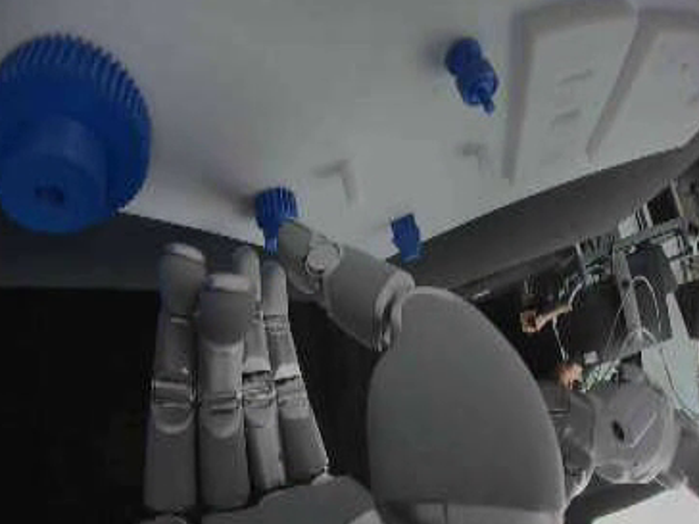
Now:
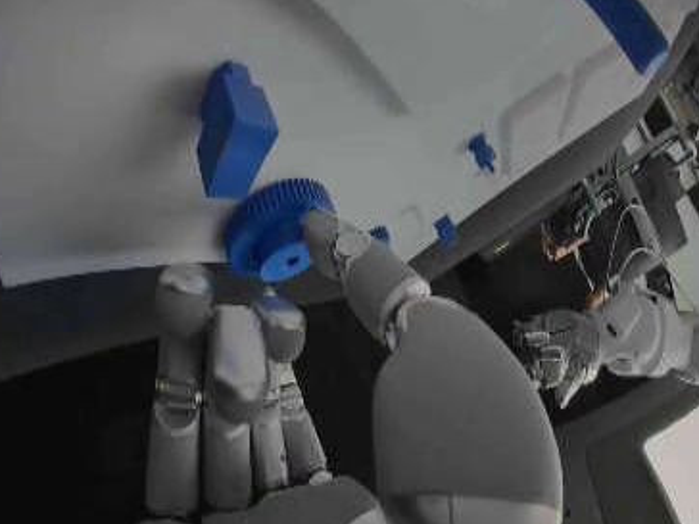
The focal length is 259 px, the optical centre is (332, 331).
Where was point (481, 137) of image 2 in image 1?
[474, 45]
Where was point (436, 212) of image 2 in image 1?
[394, 201]
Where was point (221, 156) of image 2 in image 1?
moved
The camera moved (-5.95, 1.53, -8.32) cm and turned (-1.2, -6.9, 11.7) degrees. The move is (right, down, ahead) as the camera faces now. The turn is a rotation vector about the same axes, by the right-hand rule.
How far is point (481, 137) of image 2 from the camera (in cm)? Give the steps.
Same point in image 1: (474, 45)
Lens distortion: too large to triangulate
Depth ≈ 13.5 cm
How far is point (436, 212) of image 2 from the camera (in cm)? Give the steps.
Same point in image 1: (394, 201)
Lens distortion: too large to triangulate
Depth ≈ 23.3 cm
